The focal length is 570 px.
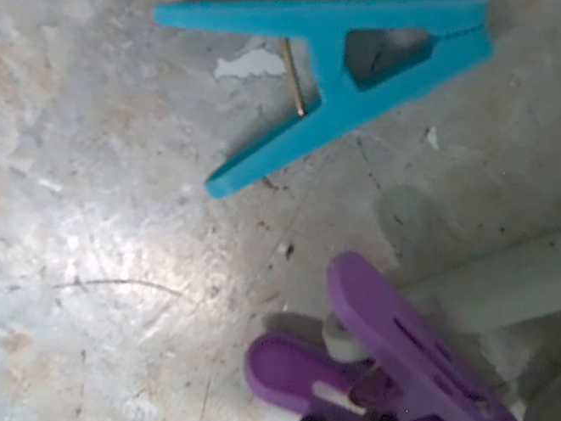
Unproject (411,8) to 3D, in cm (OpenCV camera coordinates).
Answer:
(2.0, -2.8, 8.1)

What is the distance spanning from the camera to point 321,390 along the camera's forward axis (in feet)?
0.353

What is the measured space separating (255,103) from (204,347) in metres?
0.044

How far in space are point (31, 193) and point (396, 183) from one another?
0.063m

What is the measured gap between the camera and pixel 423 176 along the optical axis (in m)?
0.095

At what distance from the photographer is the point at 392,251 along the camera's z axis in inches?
3.93

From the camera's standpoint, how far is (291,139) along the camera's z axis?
0.091m

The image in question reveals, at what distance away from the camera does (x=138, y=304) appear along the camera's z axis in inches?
4.28

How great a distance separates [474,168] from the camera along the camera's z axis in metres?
0.093

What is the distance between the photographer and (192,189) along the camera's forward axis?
100mm

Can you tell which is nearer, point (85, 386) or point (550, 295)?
point (550, 295)

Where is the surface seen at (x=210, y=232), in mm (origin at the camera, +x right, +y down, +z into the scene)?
(-12, 3, 102)

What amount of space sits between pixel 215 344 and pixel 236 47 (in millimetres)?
51

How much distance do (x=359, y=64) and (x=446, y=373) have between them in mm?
50

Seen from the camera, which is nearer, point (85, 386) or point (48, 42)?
point (48, 42)

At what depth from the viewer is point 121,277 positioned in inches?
4.22

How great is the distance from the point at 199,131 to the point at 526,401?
0.075m

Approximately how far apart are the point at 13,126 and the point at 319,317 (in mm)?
61

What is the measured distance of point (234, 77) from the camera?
92 millimetres

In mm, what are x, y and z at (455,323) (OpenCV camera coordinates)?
(31, 18, 100)
